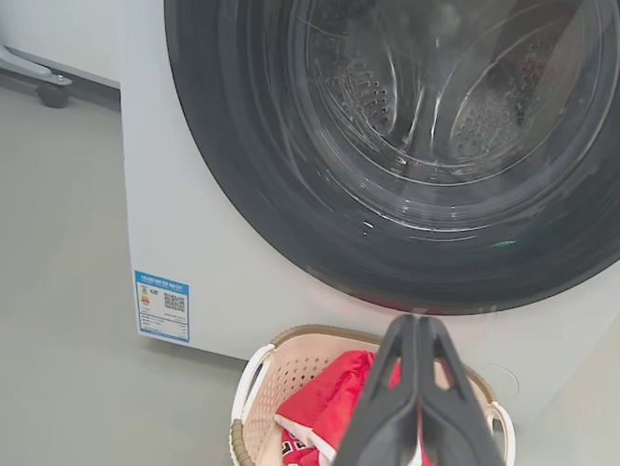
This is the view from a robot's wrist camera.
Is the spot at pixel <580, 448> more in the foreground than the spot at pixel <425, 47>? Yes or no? No.
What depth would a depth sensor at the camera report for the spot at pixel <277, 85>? Somewhere near 46.3 centimeters.
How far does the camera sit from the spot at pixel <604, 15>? Around 35.7 centimeters.
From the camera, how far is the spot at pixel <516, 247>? 44.5 centimeters from the camera.
